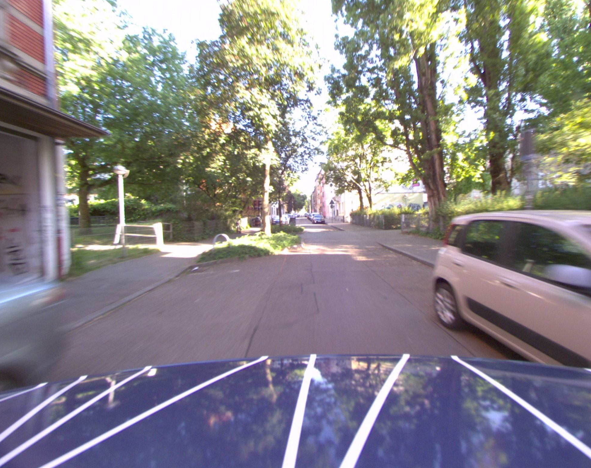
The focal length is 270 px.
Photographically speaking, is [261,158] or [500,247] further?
[261,158]

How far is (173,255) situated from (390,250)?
9005mm

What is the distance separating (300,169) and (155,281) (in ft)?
59.1

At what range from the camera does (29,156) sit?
6443 millimetres

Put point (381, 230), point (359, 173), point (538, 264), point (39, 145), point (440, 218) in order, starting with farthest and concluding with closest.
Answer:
point (359, 173)
point (381, 230)
point (440, 218)
point (39, 145)
point (538, 264)

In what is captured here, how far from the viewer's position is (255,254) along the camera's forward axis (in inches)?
408

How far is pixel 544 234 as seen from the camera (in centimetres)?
222

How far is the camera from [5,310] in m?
2.26

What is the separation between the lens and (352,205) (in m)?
38.1

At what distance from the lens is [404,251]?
10383 millimetres

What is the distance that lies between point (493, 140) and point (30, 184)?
54.3 ft

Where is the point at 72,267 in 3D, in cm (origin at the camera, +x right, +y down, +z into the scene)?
(-602, 89, 801)

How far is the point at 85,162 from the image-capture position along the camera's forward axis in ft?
49.2

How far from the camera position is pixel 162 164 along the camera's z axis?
62.2ft

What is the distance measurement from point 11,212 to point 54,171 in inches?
48.0

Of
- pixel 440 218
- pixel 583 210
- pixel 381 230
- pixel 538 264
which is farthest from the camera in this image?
pixel 381 230

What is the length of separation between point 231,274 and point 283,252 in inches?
131

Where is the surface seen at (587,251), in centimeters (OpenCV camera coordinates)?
(215, 13, 189)

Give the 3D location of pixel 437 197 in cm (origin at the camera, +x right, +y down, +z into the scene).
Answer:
(775, -198, 1430)

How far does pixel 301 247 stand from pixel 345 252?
79.1 inches

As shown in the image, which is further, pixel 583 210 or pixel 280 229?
pixel 280 229

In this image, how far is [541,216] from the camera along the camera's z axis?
6.65 m

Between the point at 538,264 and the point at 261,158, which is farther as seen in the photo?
the point at 261,158
